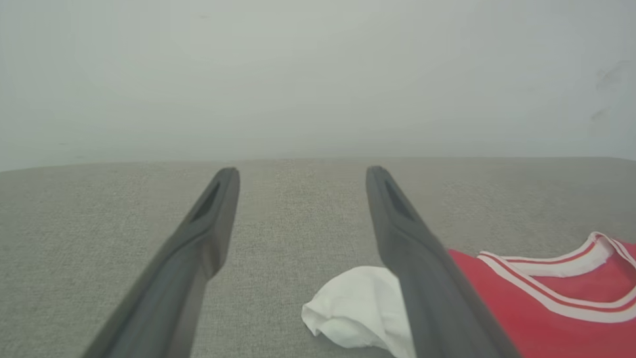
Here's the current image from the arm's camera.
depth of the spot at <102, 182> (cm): 37
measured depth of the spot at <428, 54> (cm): 57
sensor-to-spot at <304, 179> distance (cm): 40
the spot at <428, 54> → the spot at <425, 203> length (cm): 34
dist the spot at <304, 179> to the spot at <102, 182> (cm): 23
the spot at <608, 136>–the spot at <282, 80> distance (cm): 79
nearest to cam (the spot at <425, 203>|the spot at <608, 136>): spot at <425, 203>
